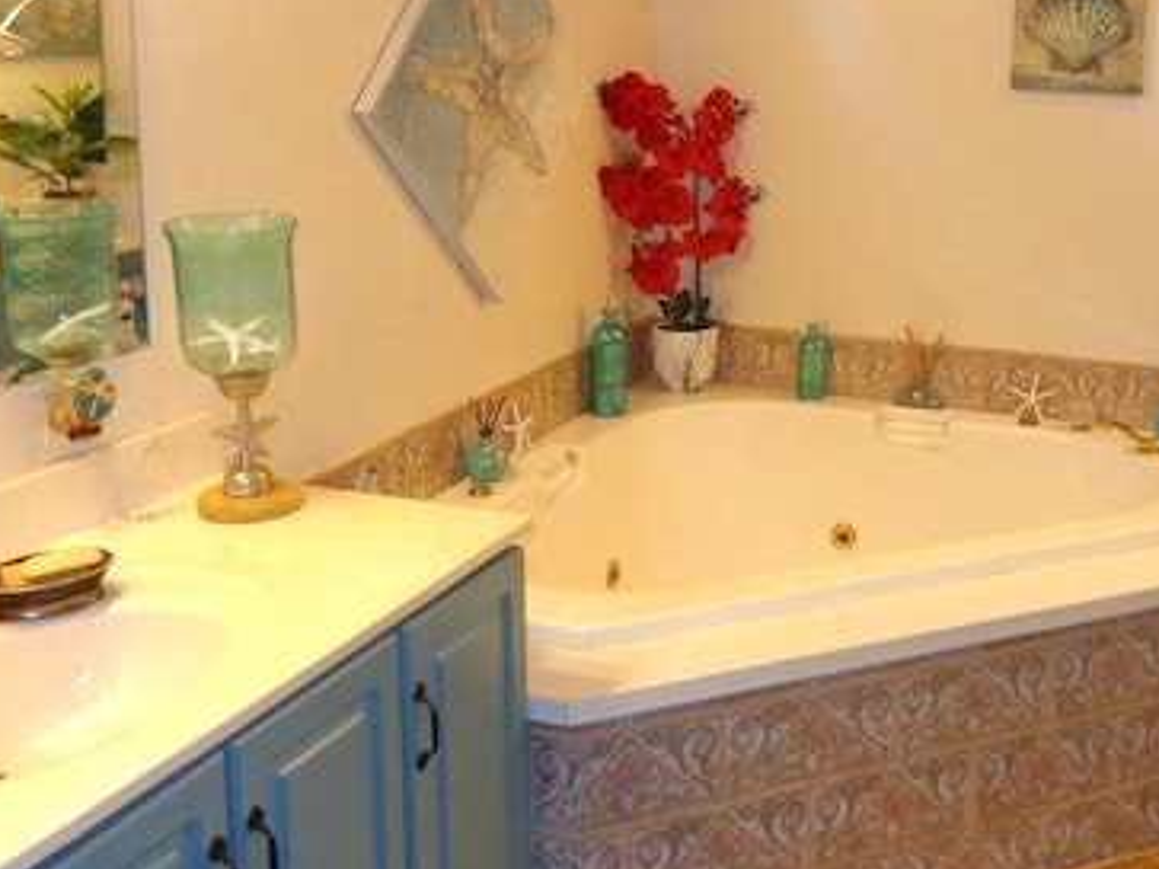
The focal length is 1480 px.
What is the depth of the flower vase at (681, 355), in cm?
381.1
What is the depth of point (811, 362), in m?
3.832
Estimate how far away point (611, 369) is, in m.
3.596
